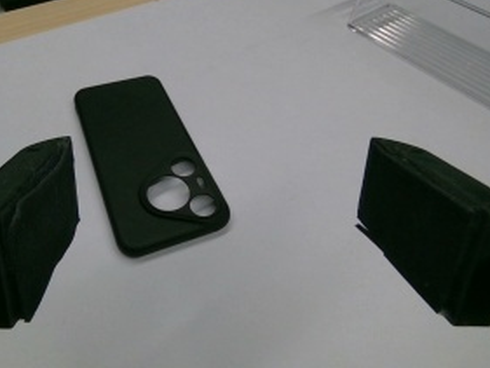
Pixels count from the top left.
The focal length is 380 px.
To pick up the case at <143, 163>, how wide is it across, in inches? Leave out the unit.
2.9

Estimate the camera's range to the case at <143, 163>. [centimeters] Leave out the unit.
27.6

